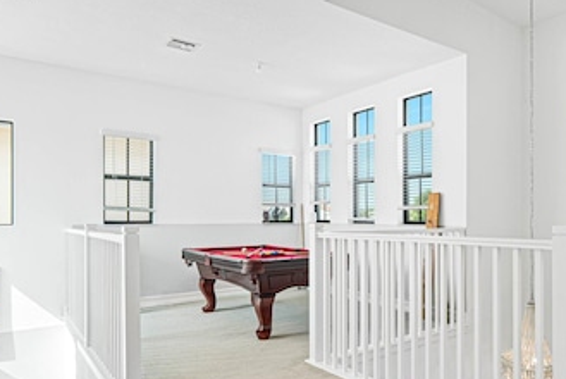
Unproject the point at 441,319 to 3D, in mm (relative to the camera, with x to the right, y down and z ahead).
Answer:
(921, 756, 2618)

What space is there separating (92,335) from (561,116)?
4964 millimetres

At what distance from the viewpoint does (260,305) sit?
4.47 m

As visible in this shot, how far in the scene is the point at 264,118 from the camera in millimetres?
7788

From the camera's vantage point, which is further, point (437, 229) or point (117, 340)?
point (437, 229)

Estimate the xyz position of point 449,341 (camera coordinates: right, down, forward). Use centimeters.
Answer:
(150, 137, 401)

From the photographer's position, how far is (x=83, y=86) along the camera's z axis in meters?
6.57

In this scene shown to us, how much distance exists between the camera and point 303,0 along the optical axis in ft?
13.5

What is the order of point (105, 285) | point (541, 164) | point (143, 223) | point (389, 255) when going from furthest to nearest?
point (143, 223) > point (541, 164) > point (105, 285) > point (389, 255)

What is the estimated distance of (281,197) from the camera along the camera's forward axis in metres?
7.99

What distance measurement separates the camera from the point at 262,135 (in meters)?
7.75

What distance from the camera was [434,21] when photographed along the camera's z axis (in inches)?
176

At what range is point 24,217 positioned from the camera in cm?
613

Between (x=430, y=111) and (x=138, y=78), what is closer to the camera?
(x=430, y=111)

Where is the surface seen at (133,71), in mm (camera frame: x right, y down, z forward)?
(-1717, -1409, 6493)

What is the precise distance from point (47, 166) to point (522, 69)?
5.57 metres

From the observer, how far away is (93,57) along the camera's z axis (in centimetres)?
603

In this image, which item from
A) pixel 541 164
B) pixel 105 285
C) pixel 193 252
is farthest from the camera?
pixel 193 252

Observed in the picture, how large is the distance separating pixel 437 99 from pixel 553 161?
143 centimetres

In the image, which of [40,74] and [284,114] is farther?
[284,114]

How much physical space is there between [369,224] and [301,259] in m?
2.19

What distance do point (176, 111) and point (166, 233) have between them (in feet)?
5.51

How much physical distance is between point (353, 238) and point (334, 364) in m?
0.95
